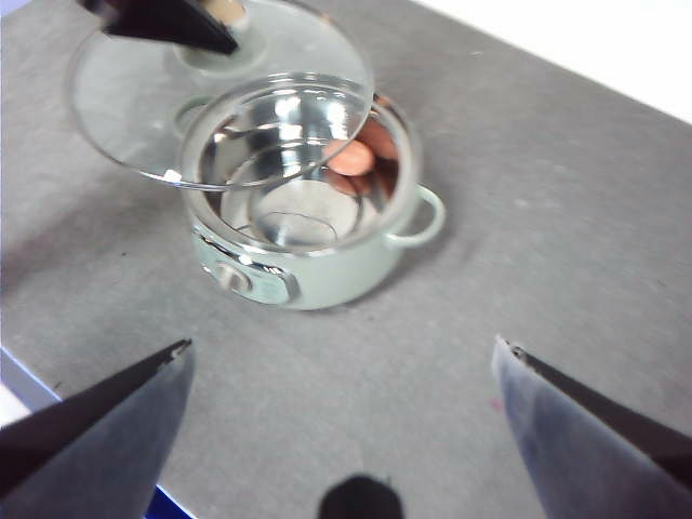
How much distance separates the camera from the point at (50, 491)?
=> It's about 74 millimetres away.
Is the reddish-brown egg at (353, 157) at less than 900 millimetres from the camera?
=> yes
Along the camera's depth axis, how much farther is the point at (582, 104) than the point at (425, 279)?
=> Estimated 146 millimetres.
Can you measure the point at (148, 333) to the reddish-brown egg at (353, 157)?
=> My estimate is 296 millimetres.
Say the depth of the point at (70, 239).
=> Depth: 577 millimetres.
Estimate, in the real 3D scene, the distance from the point at (425, 279) to the point at (582, 104).
=> 381 millimetres
How far off is the point at (148, 333) from whoever took this picture?
=> Somewhere near 525 millimetres.
How far is the point at (100, 474) from me, looking through this camera?
=> I'd estimate 86 millimetres.
